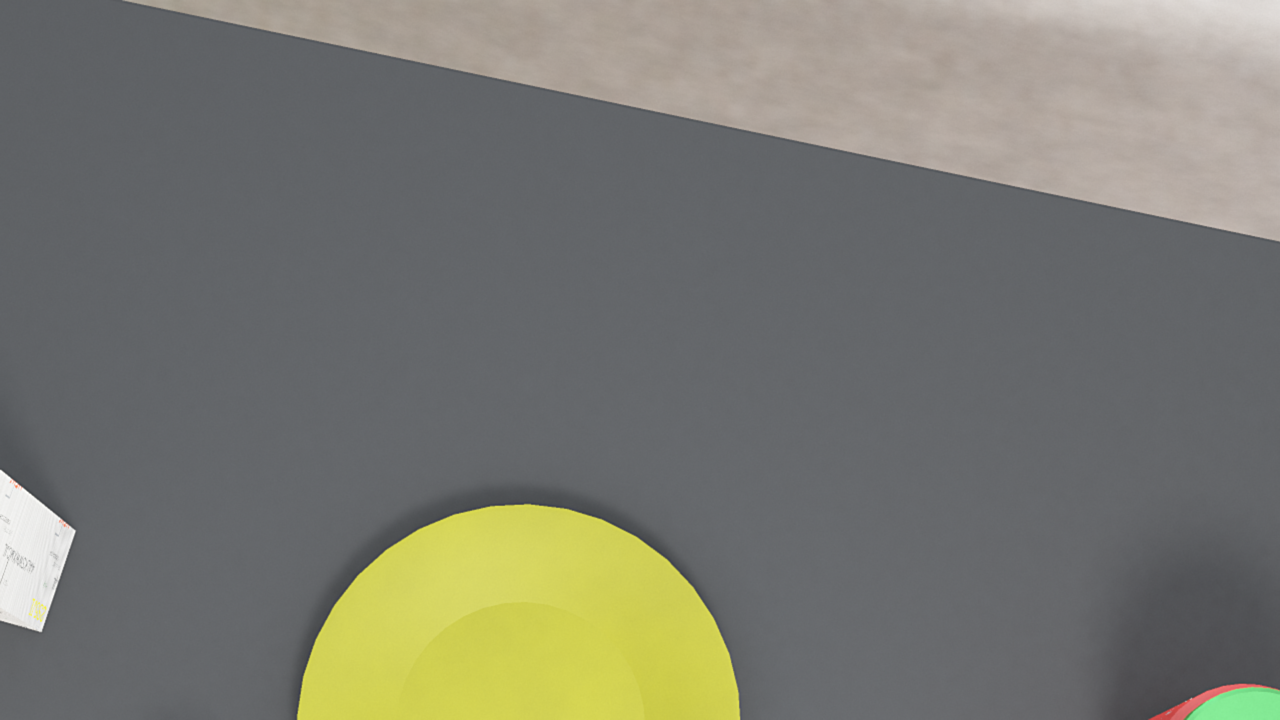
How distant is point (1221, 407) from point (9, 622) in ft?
1.908

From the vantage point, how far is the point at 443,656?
3.792 feet

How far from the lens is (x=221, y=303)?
120.0cm

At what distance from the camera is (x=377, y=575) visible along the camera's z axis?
3.774 ft

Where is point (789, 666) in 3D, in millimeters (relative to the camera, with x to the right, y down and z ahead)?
(70, 143, 1160)

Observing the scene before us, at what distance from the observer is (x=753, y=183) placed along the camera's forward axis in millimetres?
1216

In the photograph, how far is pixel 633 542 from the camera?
3.785ft

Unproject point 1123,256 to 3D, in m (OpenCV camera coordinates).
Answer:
(0.235, -0.050, 1.209)

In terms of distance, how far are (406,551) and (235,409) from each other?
0.112 metres

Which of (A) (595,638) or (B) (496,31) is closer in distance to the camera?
(A) (595,638)

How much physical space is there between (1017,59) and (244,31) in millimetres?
594

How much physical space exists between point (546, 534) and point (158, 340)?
0.695ft

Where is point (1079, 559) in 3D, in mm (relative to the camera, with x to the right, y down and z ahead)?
(207, 94, 1173)

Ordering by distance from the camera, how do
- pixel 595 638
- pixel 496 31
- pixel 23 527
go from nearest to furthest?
pixel 23 527 → pixel 595 638 → pixel 496 31

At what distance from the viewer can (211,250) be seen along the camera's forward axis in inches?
47.49

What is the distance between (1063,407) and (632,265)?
8.58 inches

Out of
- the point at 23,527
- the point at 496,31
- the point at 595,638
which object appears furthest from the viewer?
the point at 496,31

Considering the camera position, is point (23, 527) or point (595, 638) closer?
point (23, 527)

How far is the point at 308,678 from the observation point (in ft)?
3.732

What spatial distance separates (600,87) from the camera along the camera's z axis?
1853 millimetres

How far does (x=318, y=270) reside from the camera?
3.951ft

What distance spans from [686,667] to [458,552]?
0.118m
